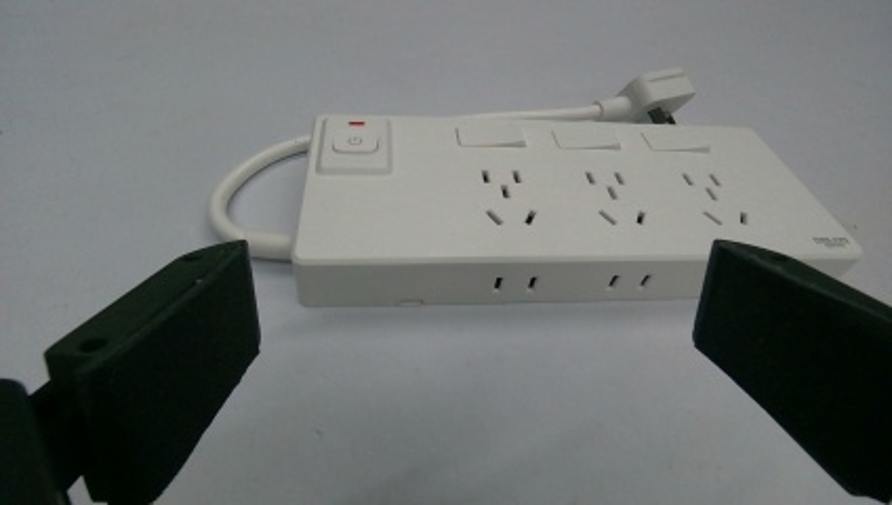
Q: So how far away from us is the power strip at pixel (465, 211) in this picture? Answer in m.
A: 0.170m
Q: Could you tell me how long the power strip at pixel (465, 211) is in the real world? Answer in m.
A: 0.209m
